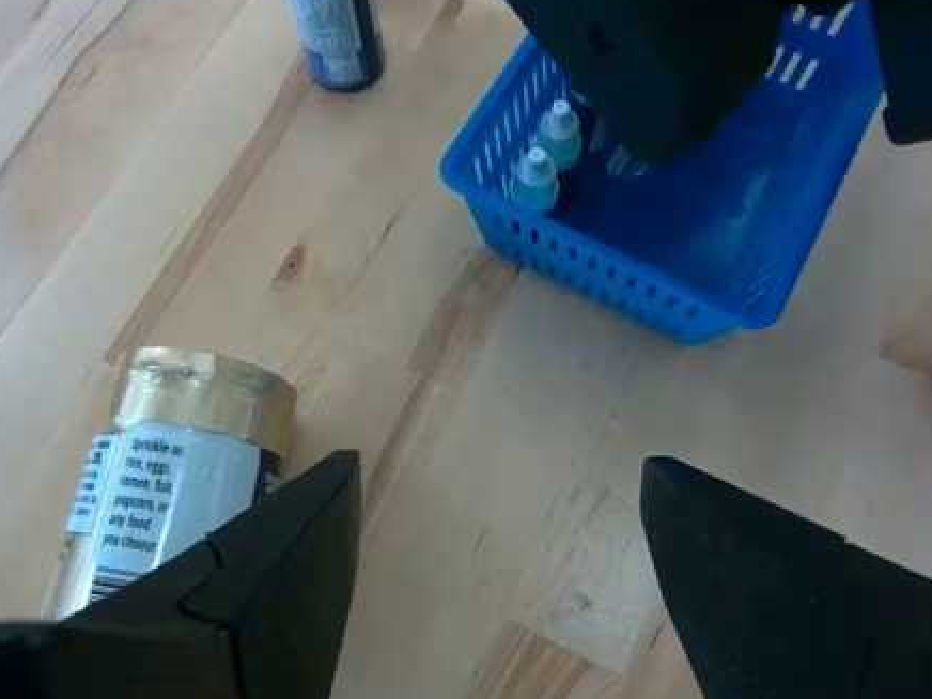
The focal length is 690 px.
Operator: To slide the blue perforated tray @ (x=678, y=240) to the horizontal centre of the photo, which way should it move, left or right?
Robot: Left.
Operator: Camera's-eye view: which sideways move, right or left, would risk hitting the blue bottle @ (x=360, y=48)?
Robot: Left.
